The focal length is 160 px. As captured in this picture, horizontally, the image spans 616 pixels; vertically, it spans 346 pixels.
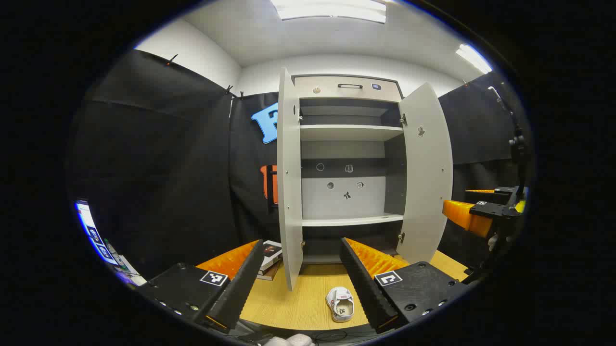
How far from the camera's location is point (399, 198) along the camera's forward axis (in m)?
0.595

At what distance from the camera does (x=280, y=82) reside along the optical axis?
32.5cm

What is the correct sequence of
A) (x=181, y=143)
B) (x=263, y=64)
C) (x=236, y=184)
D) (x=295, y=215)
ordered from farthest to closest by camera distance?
1. (x=263, y=64)
2. (x=236, y=184)
3. (x=181, y=143)
4. (x=295, y=215)

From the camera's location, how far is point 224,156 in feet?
3.047

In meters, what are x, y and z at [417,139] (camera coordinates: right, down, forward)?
(0.401, -0.146, 0.437)

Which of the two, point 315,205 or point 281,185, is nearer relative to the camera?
point 281,185

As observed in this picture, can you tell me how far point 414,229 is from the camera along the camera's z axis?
0.445 meters

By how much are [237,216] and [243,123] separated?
75.3 cm

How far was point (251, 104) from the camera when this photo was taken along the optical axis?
1.020m

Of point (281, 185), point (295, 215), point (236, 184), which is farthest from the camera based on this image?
point (236, 184)

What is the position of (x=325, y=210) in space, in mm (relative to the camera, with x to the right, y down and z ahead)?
(96, 213, 787)

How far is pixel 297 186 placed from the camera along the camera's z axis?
495 mm

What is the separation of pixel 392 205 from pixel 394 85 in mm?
666

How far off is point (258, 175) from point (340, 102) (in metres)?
0.719

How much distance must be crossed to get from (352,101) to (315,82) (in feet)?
0.611

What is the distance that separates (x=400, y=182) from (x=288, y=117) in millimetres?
557

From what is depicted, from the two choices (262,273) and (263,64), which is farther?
(263,64)

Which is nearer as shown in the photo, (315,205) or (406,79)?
(315,205)

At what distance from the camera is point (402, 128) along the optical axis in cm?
53.2

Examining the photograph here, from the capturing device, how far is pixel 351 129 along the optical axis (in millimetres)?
586

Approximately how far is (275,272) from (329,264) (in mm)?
287

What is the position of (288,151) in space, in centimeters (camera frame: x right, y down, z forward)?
(-4.6, -6.5, 37.3)

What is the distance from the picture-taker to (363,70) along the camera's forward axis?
1.258m
